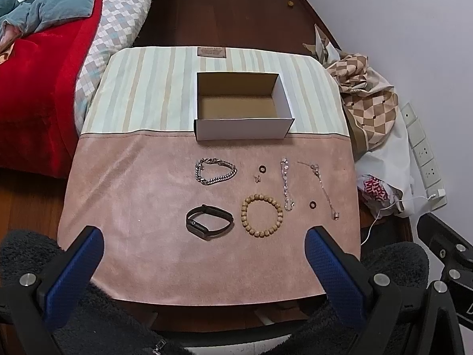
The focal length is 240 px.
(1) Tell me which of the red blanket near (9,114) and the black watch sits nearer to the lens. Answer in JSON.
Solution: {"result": "black watch"}
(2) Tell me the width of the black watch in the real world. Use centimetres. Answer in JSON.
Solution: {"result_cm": 7.6}
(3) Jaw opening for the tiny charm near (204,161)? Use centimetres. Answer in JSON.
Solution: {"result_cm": 4.8}
